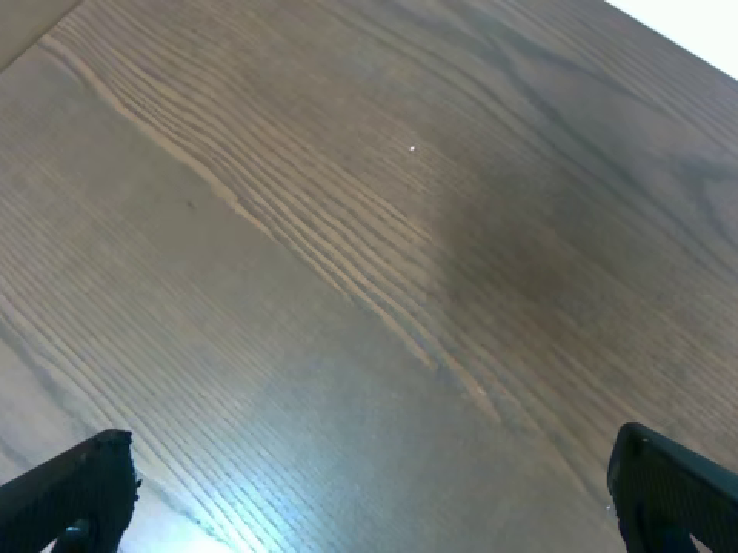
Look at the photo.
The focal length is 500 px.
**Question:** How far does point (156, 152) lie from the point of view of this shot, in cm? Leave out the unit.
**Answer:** 41.1

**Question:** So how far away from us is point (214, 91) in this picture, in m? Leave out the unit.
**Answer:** 0.425

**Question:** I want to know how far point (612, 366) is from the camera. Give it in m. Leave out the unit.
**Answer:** 0.361

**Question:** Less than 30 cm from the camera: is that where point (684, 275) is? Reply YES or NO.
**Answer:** NO

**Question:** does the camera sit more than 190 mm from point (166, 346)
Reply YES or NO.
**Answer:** YES

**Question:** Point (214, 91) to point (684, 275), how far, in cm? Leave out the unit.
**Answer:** 40.6

